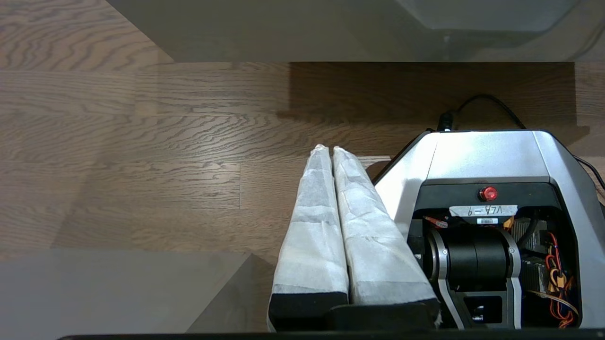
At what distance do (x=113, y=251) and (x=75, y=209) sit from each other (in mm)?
170

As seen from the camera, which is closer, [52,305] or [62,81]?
[52,305]

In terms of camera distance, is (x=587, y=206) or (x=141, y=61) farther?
(x=141, y=61)

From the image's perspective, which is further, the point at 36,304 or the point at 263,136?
the point at 263,136

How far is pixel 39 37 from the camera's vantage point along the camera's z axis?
2.799 feet

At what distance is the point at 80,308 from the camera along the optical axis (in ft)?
1.439

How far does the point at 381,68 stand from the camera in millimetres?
812

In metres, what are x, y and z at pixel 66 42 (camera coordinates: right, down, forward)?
(-0.660, -0.374, 0.850)

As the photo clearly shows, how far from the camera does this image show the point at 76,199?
833 millimetres

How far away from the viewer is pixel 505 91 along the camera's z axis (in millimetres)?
806

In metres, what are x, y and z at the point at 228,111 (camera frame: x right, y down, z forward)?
(-0.200, -0.173, 0.829)

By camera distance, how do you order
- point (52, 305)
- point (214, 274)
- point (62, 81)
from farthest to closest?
point (62, 81), point (214, 274), point (52, 305)

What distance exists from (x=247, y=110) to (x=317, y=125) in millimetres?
195

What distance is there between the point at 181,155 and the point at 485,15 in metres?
0.731

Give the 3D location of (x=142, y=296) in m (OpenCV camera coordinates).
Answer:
(-0.256, 0.196, 0.490)

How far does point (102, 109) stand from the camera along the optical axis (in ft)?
2.753

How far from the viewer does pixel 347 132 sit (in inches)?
32.15

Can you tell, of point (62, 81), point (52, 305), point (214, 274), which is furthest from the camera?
point (62, 81)

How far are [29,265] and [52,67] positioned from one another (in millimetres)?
543

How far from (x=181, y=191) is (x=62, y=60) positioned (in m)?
0.505

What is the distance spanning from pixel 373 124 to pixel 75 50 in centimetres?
85.1

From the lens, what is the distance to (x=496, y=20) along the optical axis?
0.399 meters

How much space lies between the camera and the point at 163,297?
1.612ft
